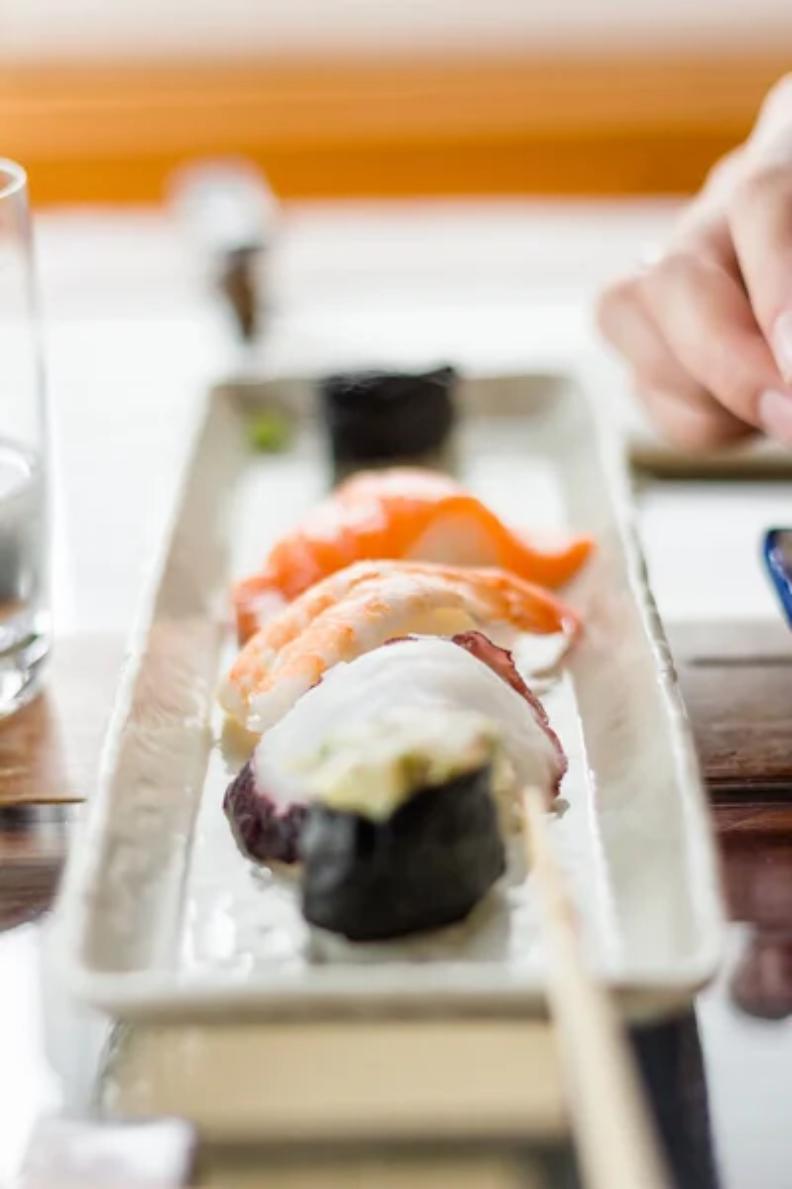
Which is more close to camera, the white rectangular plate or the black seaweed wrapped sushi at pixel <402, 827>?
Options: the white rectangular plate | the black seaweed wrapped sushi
the black seaweed wrapped sushi

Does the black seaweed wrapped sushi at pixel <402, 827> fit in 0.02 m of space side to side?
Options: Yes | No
No

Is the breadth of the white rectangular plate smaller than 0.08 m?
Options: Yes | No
No

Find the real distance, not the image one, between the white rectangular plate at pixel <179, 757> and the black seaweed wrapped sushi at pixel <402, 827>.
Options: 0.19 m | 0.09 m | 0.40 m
0.09 m

